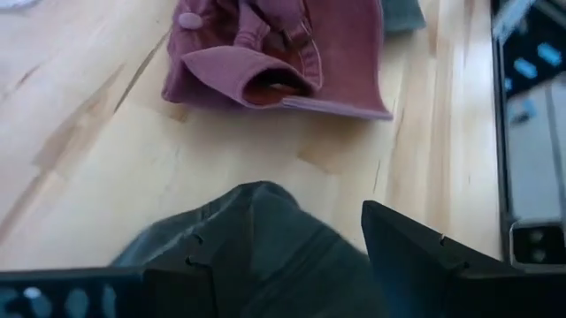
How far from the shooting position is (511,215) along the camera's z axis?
0.966 ft

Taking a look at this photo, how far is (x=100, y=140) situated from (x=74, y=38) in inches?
3.18

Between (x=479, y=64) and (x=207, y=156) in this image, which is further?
(x=479, y=64)

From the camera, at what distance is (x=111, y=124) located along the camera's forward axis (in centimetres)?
19.1

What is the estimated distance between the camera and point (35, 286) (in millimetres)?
35

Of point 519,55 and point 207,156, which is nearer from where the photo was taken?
point 207,156

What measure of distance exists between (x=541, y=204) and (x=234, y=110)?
34.9 centimetres

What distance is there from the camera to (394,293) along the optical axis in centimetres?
8.3

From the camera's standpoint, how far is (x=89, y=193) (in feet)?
0.569

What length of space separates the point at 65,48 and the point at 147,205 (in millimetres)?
125

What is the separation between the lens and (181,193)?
192 mm

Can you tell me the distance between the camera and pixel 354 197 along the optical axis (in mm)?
239

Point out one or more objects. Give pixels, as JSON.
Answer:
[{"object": "dark hat", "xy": [265, 247]}]

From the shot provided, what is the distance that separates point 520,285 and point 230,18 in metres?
0.250

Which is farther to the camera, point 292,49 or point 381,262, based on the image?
point 292,49

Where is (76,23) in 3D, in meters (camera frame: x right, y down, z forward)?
(-0.151, -0.100, 0.205)

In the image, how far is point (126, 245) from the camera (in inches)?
6.76

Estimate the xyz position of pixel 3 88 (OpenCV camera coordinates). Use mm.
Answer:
(-174, -45, 175)
